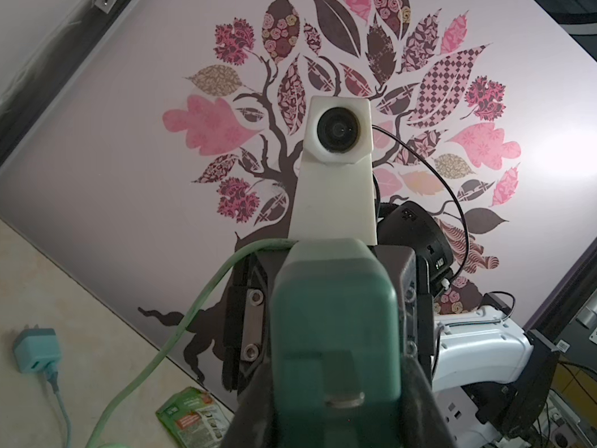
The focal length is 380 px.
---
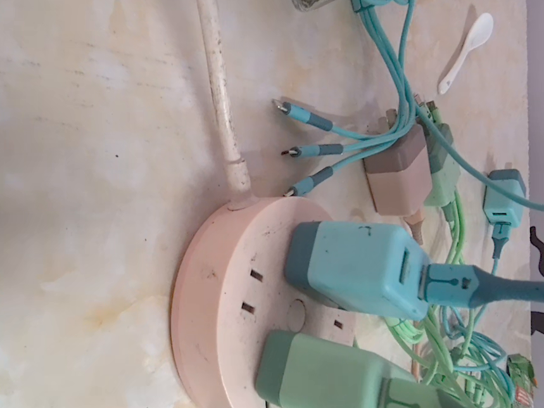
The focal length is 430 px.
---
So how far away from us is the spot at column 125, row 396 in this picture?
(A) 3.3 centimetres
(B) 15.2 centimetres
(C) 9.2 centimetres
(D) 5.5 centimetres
(B) 15.2 centimetres
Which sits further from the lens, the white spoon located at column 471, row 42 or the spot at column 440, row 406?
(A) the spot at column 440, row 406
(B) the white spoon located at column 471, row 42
(B) the white spoon located at column 471, row 42
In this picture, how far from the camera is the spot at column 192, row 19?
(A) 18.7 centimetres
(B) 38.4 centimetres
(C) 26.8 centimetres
(A) 18.7 centimetres
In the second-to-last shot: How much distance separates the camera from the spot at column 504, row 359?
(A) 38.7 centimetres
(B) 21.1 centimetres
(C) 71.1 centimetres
(A) 38.7 centimetres
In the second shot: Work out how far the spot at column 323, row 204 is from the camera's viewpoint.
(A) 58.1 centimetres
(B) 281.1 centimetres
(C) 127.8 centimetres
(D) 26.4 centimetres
(D) 26.4 centimetres
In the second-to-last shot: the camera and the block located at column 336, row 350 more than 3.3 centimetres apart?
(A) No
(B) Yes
(B) Yes
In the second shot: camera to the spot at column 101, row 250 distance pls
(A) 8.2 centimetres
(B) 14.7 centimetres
(B) 14.7 centimetres
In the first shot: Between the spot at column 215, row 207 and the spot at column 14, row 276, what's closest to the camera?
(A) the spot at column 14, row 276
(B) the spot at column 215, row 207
(A) the spot at column 14, row 276
